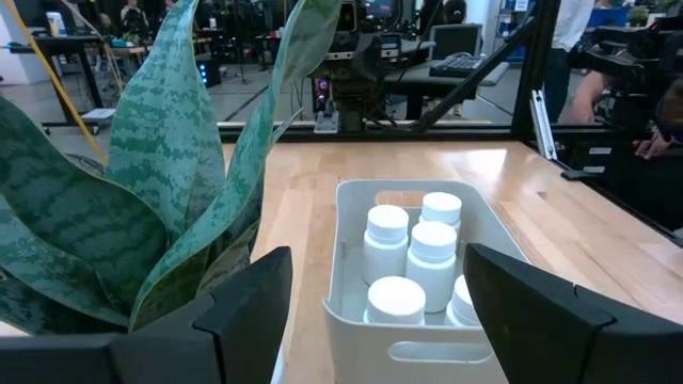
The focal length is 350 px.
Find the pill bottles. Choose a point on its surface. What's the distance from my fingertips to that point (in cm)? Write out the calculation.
Where the fingertips would meet: at (376, 255), depth ~ 11.0 cm
Pill bottles: at (433, 251), depth ~ 26.9 cm
Forward = object depth - fingertip depth = 26.9 - 11.0 = 15.9 cm
Right of the fingertips ~ 5.9 cm
Down from the fingertips ~ 2.4 cm
Distance = sqrt(forward**2 + right**2 + down**2) = sqrt(15.9**2 + 5.9**2 + 2.4**2) = 17.1 cm
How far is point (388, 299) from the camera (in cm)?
20.6
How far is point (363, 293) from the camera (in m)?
0.316
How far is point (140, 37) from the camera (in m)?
3.388
